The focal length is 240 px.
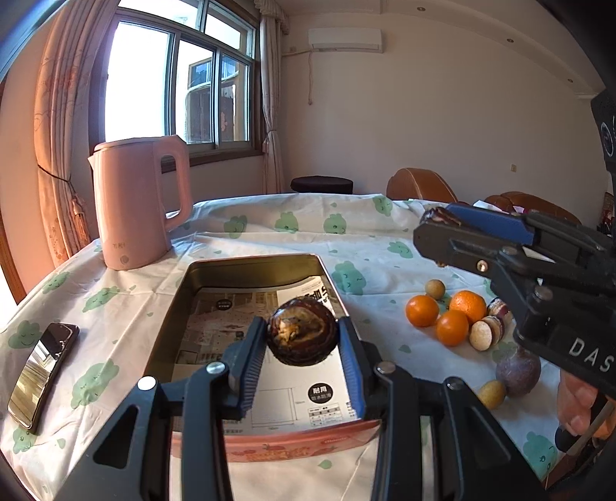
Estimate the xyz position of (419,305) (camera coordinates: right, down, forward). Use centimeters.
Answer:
(12.0, 4.2, 21.4)

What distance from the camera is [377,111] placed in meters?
2.000

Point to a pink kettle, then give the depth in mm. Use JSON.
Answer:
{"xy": [136, 204], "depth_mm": 296}

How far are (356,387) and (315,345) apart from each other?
0.033 m

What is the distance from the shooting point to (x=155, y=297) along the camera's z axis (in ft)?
0.832

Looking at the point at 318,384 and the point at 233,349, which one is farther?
the point at 318,384

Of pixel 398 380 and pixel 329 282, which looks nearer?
pixel 398 380

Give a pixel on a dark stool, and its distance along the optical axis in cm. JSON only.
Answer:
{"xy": [321, 184], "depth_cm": 200.4}

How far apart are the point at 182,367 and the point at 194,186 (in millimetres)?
1479

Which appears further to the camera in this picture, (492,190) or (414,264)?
(492,190)

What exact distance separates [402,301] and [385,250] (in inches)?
5.68

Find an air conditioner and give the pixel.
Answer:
(346, 39)

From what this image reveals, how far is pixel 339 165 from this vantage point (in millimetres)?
2381

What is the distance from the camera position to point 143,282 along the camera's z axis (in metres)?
0.283

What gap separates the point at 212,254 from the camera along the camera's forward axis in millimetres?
363

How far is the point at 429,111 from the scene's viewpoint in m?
1.821

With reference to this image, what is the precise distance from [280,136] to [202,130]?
3.386 ft

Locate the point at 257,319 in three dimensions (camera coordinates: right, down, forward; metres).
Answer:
(-0.021, 0.027, 0.111)

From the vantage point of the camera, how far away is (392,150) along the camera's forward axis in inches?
84.49

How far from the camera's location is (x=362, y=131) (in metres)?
2.148

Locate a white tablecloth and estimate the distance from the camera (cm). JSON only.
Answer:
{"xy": [269, 239], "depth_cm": 40.1}
